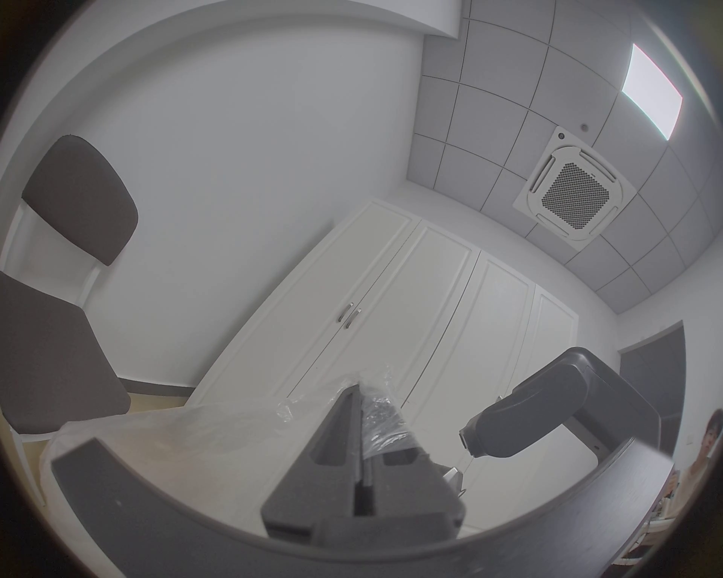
what depth is the surface at (484, 238) at approximately 1.692 meters
how far between the surface at (443, 446) and the surface at (484, 238) approximately 1.798 meters
The surface at (529, 231) nearer to the lens than the surface at (413, 419)? Return a boolean. false
